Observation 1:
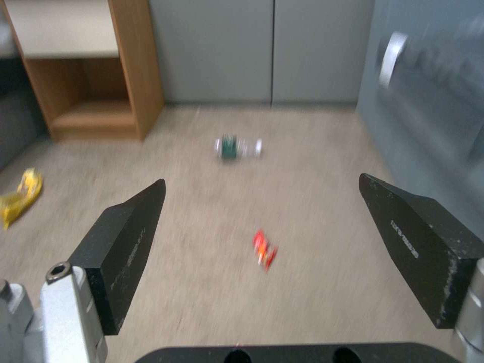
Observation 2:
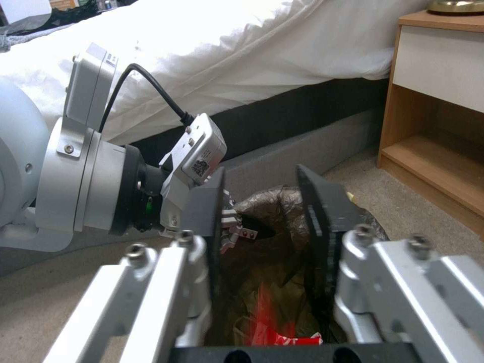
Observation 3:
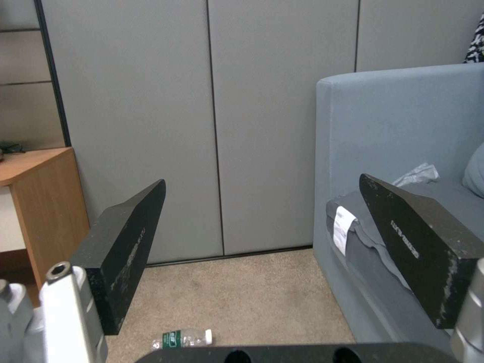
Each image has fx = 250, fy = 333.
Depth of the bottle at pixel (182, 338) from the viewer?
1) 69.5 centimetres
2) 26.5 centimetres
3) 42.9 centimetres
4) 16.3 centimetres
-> 1
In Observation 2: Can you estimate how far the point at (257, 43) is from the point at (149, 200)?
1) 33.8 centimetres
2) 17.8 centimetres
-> 1
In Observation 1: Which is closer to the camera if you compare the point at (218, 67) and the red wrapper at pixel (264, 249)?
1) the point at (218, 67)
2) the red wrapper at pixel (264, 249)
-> 2
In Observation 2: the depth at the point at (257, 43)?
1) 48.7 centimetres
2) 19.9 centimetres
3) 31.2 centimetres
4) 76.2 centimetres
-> 1
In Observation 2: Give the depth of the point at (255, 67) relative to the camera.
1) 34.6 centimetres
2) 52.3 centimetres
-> 2
